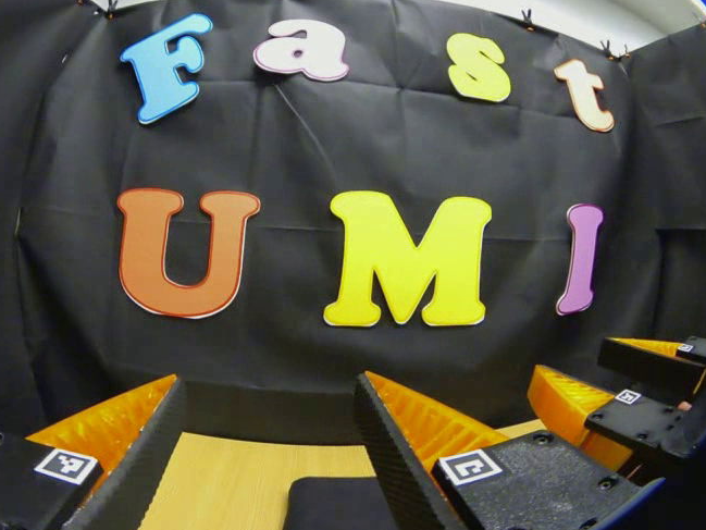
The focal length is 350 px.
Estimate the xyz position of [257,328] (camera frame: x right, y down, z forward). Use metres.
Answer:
(-0.169, 0.132, 0.604)

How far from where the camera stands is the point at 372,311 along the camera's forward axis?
2.108 ft

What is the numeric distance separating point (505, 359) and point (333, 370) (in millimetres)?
370

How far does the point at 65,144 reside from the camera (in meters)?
0.510

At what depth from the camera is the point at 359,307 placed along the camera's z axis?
0.636m

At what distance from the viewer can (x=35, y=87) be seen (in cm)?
43.6

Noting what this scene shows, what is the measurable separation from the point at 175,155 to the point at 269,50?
32.8 centimetres

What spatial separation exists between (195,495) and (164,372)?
0.954 ft

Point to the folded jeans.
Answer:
(337, 513)

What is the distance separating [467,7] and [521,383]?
1077 mm

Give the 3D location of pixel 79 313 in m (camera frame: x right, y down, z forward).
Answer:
(-0.532, 0.126, 0.531)

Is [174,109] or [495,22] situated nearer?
[174,109]

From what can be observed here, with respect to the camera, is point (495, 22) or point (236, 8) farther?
point (495, 22)

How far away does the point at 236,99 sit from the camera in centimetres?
59.3

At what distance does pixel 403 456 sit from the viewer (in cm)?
8.2

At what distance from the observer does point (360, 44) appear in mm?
629

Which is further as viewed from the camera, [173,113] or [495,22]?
[495,22]

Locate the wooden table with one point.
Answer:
(217, 515)

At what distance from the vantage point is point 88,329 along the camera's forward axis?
53.8 cm
